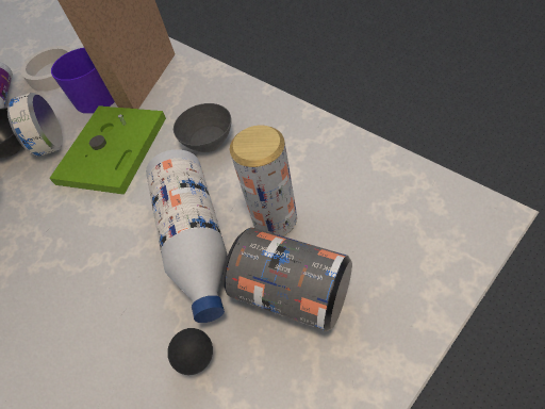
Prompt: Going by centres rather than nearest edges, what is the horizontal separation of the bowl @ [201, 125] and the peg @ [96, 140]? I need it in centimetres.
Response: Approximately 15.6 centimetres

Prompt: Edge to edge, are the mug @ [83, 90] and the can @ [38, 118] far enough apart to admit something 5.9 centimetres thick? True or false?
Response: False

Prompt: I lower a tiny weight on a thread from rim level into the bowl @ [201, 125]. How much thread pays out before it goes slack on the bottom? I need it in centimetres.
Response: Approximately 2.9 centimetres

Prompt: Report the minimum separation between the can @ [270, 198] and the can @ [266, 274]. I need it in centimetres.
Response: Approximately 1.5 centimetres

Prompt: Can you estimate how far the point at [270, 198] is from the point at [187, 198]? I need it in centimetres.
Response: Approximately 9.6 centimetres

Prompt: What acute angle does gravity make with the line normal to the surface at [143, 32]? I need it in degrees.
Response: Approximately 90°

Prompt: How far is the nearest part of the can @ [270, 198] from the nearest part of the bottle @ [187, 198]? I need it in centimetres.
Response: Approximately 3.7 centimetres

